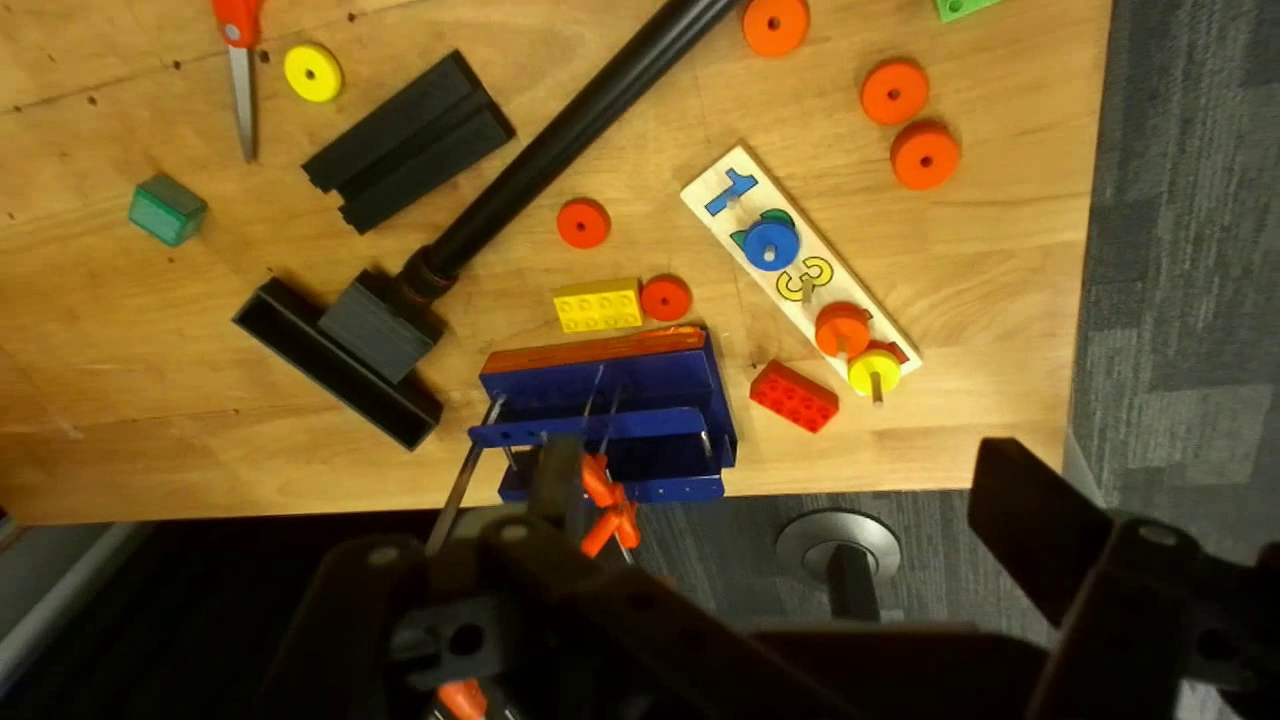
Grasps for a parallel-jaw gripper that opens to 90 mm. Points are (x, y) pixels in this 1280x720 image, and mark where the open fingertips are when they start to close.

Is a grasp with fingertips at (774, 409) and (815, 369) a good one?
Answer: Yes

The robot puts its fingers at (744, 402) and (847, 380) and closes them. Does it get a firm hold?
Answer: No

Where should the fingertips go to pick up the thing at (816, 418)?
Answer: [[742, 393], [794, 353]]

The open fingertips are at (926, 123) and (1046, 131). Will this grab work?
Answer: No

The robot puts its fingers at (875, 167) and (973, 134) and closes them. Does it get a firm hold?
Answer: Yes

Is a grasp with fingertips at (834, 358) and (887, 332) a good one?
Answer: Yes

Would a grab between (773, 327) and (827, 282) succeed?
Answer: No

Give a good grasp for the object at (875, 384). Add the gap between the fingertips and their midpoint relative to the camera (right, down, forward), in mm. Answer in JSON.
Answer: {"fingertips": [[831, 370], [885, 327]], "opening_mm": 54, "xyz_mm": [158, -11, 542]}

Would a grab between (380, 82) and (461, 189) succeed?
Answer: Yes

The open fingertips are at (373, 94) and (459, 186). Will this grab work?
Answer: Yes

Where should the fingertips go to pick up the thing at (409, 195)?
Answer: [[364, 95], [445, 197]]

